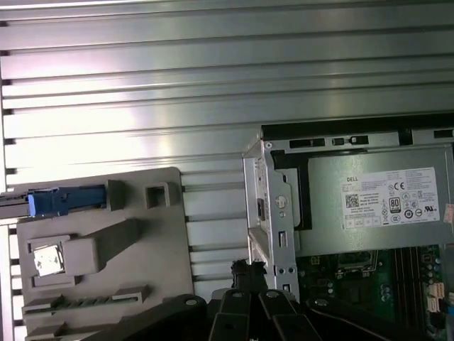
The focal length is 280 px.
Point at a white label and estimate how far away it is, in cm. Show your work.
Location: (394, 197)
Opposite edges: (342, 202), (437, 194)
Span in pixels = sqrt((437 - 342)^2 + (202 - 194)^2) = 95 px
True span: about 7.7 cm
Distance = focal length * true span / span in pixels = 280 * 7.7 / 95 = 22.7 cm
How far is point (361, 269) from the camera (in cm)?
35.2
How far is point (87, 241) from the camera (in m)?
0.22
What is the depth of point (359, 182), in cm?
21.8
